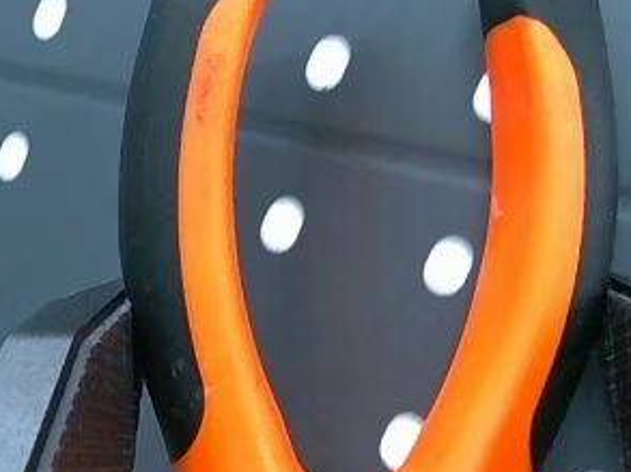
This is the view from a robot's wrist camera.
Question: How much distance separates the camera from the pliers at <481, 376>?
Answer: About 88 millimeters

Question: Which of the surface at <535, 266> and the surface at <37, 212> is at the greater distance from the camera?
Answer: The surface at <37, 212>

Question: Order the surface at <201, 98> and the surface at <298, 42> by distance to the camera: which is closest?
Answer: The surface at <201, 98>

Question: How much distance separates the camera from the surface at <298, 207>?
Answer: About 120 millimeters

Question: From where the camera stands, is the surface at <190, 350> or the surface at <20, 37> closer?
Answer: The surface at <190, 350>

